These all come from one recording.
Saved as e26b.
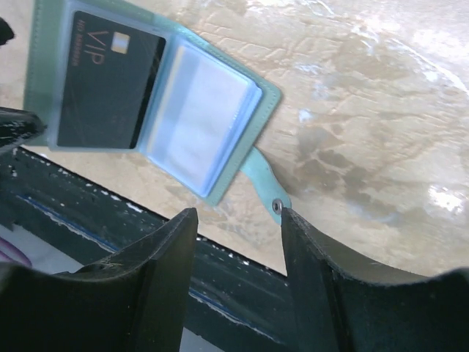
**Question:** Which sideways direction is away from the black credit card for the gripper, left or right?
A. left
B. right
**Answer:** B.

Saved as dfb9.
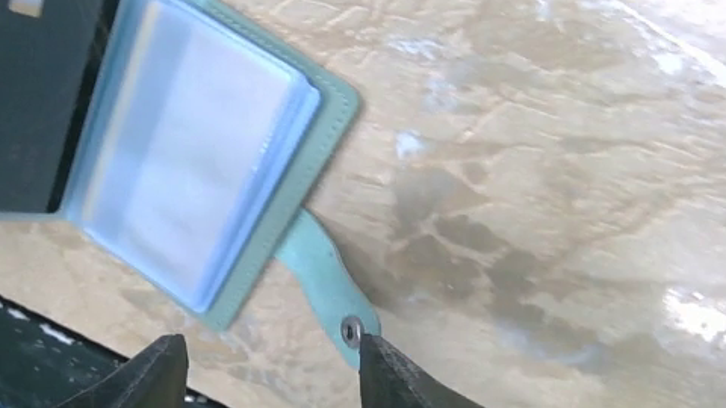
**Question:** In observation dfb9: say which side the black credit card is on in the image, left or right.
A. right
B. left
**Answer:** B.

